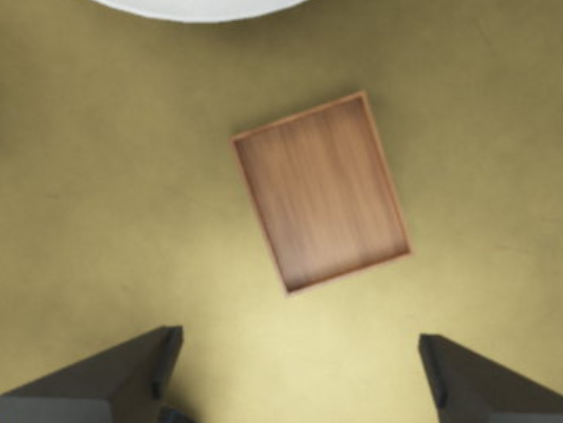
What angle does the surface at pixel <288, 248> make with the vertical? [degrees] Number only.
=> 90
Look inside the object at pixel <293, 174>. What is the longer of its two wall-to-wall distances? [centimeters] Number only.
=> 8.1
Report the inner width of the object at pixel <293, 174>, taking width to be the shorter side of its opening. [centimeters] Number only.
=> 6.6
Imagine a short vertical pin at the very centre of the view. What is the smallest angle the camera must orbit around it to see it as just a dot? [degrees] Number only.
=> 7
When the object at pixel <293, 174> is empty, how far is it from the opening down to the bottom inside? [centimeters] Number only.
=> 0.9
